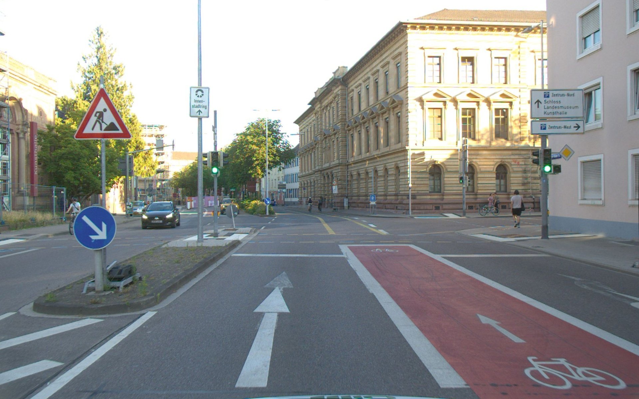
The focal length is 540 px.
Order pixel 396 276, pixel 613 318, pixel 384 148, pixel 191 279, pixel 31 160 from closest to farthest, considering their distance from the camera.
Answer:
pixel 613 318, pixel 191 279, pixel 396 276, pixel 31 160, pixel 384 148

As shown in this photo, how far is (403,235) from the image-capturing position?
21.6 metres

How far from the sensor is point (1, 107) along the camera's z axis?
102 ft

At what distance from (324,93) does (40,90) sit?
43662 mm

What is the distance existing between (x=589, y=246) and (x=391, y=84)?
3891 centimetres

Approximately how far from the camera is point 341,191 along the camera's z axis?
69.7 meters

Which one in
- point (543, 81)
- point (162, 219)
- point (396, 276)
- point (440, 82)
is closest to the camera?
point (396, 276)

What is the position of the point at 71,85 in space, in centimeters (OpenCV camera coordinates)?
(-2805, -1174, 5960)

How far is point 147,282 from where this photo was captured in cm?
859

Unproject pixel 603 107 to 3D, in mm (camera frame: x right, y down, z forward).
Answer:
(9904, -3007, 19115)

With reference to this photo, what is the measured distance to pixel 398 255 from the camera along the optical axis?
1443cm

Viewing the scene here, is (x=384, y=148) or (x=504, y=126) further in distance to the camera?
(x=384, y=148)

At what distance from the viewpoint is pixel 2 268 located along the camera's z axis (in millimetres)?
12655

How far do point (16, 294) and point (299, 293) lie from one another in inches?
180

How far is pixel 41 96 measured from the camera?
4093 centimetres

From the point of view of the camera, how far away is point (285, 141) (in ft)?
190

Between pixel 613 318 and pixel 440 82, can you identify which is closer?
pixel 613 318

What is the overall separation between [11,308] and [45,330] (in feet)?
5.92

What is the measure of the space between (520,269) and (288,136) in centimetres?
4986

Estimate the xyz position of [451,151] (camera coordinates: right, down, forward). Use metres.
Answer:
(11.49, -3.88, 48.59)

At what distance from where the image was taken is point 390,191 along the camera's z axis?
174 feet

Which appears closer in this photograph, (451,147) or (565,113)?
(565,113)

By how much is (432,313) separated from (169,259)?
6.83 meters
